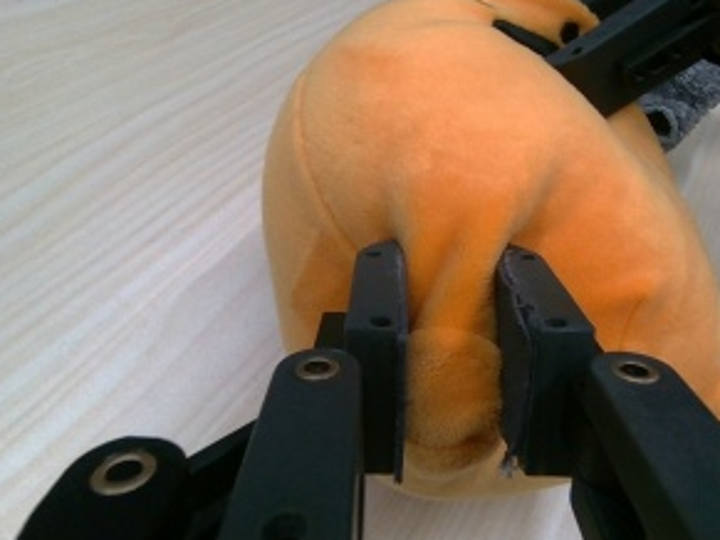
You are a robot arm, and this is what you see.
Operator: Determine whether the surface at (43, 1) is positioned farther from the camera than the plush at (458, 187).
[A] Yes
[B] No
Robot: A
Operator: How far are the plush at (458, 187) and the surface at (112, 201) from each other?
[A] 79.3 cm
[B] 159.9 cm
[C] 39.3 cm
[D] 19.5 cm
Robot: D
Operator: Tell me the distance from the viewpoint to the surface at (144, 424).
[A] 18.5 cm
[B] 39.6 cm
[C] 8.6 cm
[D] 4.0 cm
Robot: A
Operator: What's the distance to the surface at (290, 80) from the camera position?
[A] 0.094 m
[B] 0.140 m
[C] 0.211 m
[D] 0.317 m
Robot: D
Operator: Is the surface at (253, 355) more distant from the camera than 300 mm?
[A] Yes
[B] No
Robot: B
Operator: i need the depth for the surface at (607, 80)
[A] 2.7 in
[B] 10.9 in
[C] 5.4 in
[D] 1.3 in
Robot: C
